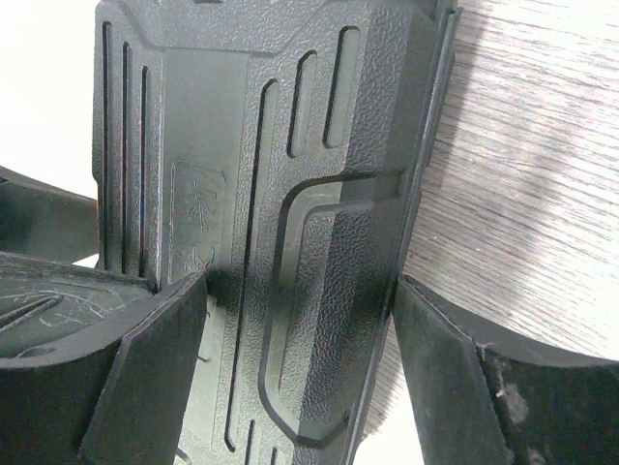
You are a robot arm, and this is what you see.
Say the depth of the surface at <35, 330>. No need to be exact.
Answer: 13 cm.
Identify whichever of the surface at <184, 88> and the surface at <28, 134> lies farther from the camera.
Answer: The surface at <28, 134>.
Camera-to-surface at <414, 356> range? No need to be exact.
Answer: 12 cm.
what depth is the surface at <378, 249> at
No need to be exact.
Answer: 11 cm.
